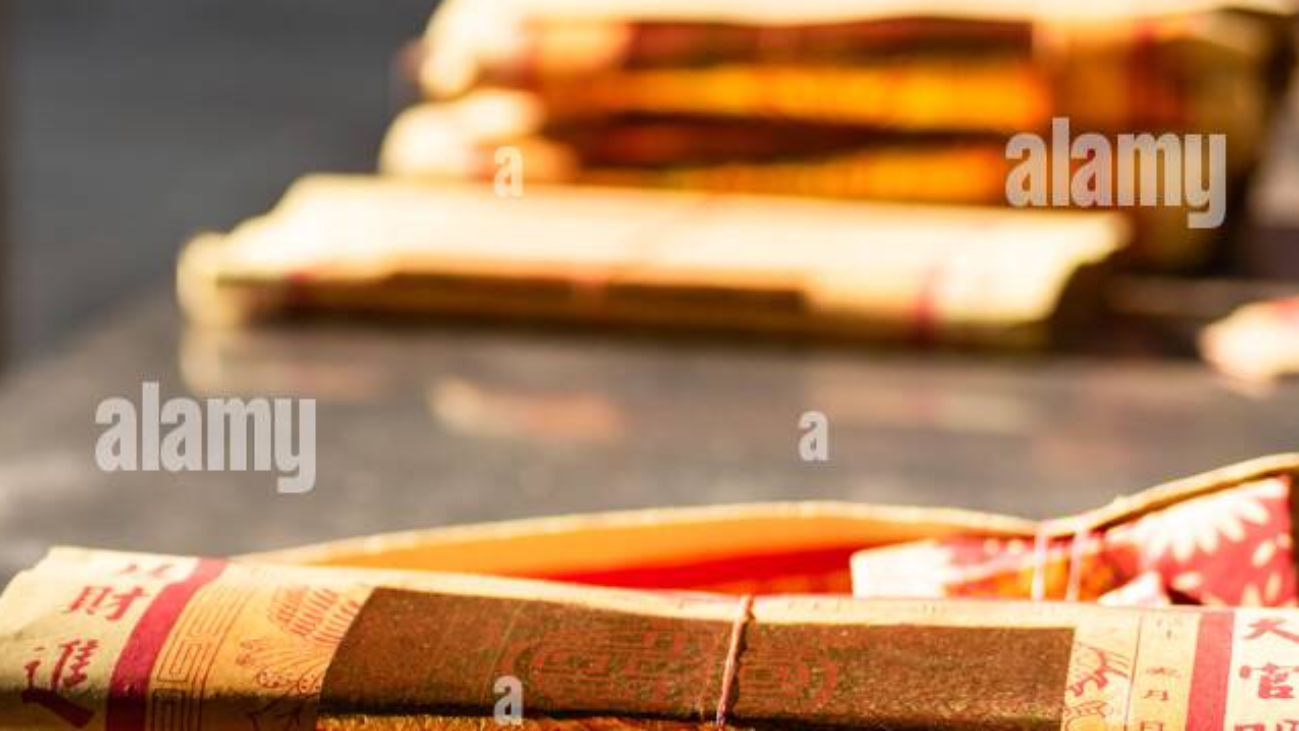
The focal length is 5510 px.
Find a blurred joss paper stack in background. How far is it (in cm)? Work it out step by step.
Location: (795, 123)
Edges: (190, 251), (1287, 60)
Span in the image = √((1287 − 190)² + (251 − 60)²) = 1114 px
True span ≈ 29.9 cm
Depth = focal length × true span / span in the image = 5510 × 29.9 / 1114 = 147.9 cm
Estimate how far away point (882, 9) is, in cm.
147.6
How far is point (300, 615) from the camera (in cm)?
100.9
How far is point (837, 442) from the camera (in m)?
1.35
